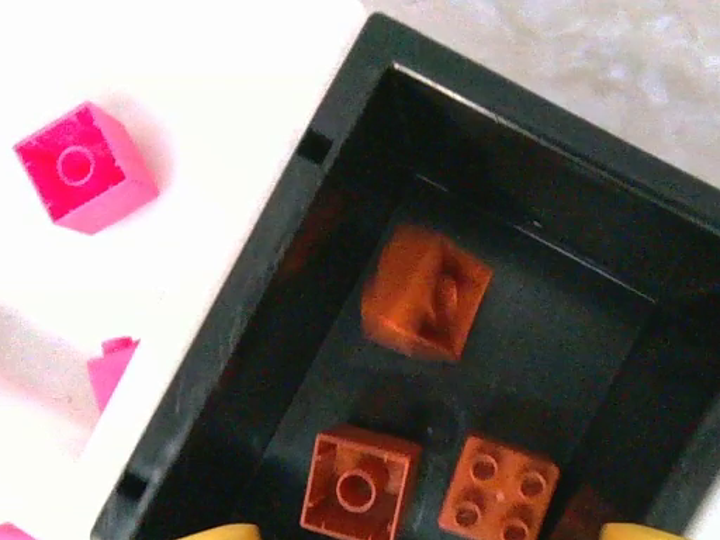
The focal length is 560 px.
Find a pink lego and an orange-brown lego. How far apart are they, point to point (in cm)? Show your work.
Pink lego: at (87, 172), depth ~ 18.8 cm
Orange-brown lego: at (501, 491), depth ~ 18.0 cm
Difference in the image plane ~ 17.6 cm
Depth difference = 18.8 - 18.0 = 0.8 cm
Total distance = sqrt(difference in the image plane**2 + depth difference**2) = sqrt(17.6**2 + 0.8**2) = 17.6 cm
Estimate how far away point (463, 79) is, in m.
0.125
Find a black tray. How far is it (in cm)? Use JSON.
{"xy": [647, 303], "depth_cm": 19.5}
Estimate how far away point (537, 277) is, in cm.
19.8
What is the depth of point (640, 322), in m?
0.195
